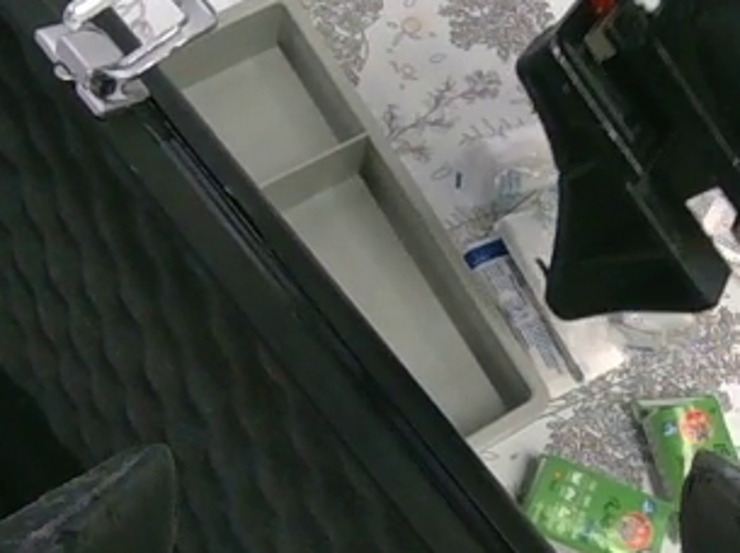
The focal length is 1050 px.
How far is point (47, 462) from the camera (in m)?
0.409
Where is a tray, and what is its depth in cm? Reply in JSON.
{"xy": [260, 78], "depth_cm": 50.7}
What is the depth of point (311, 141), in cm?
49.9
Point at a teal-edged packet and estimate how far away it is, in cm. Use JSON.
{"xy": [598, 515], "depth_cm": 44.0}
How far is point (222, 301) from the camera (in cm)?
25.8
